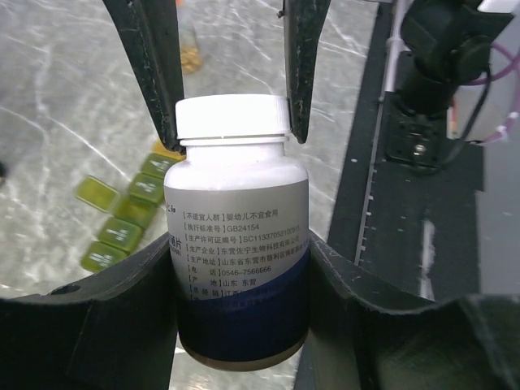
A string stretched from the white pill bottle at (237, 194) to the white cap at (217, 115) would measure 23 mm.
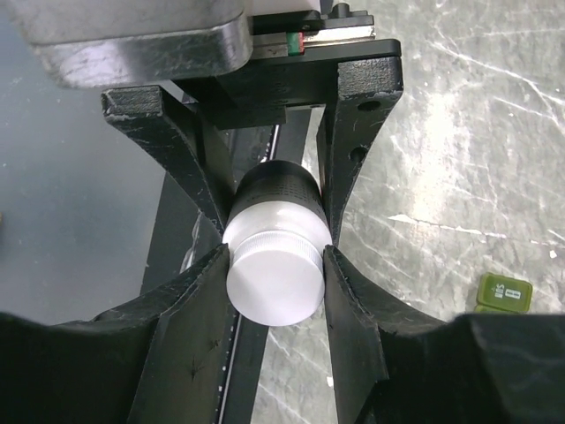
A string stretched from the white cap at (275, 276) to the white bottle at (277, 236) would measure 15 mm.
